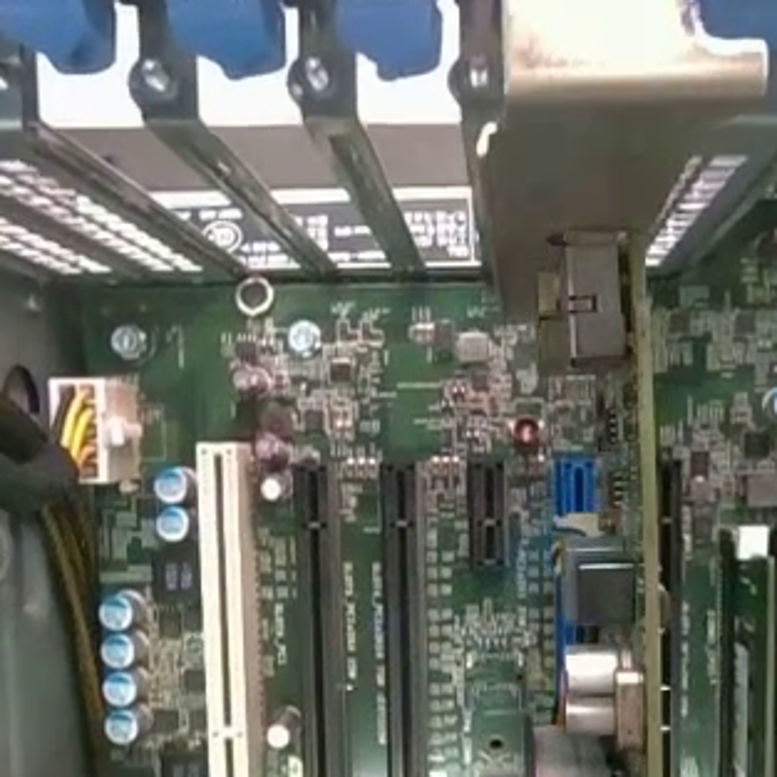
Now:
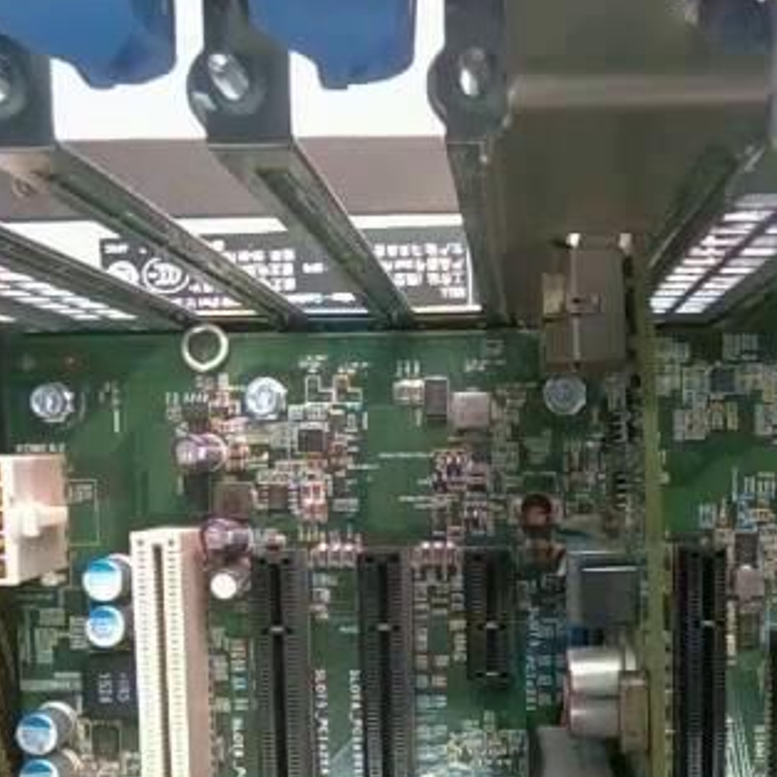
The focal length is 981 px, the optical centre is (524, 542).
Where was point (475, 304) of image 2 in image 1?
[475, 260]
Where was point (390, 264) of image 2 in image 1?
[411, 227]
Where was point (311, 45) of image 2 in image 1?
[373, 51]
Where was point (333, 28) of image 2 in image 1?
[387, 40]
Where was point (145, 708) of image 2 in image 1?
[206, 590]
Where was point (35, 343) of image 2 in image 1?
[114, 293]
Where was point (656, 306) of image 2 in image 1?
hidden
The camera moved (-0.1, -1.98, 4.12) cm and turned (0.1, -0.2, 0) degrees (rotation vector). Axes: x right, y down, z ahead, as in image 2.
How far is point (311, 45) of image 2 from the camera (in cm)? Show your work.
Match in image 1: (373, 51)
Lens distortion: small
Corrected for the turn = (373, 51) rotated by (-0.1, 0.2, 0) degrees = (377, 53)
Shift in x = 377 - 311 = 66 px
Pixels from centre = 377 - 524 = -147 px
Depth = (focal length * move right - pixels from centre * move ahead) / shift = (981 * (-0.1) - (-147) * 4.12) / 66 = (-98.1 - (-605.64)) / 66 = 507.54 / 66 = 7.7 cm
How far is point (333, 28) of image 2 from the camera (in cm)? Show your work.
Match in image 1: (387, 40)
Lens distortion: small
Corrected for the turn = (387, 40) rotated by (-0.1, 0.2, 0) degrees = (391, 42)
Shift in x = 391 - 333 = 58 px
Pixels from centre = 391 - 524 = -133 px
Depth = (focal length * move right - pixels from centre * move ahead) / shift = (981 * (-0.1) - (-133) * 4.12) / 58 = (-98.1 - (-547.96)) / 58 = 449.86 / 58 = 7.8 cm
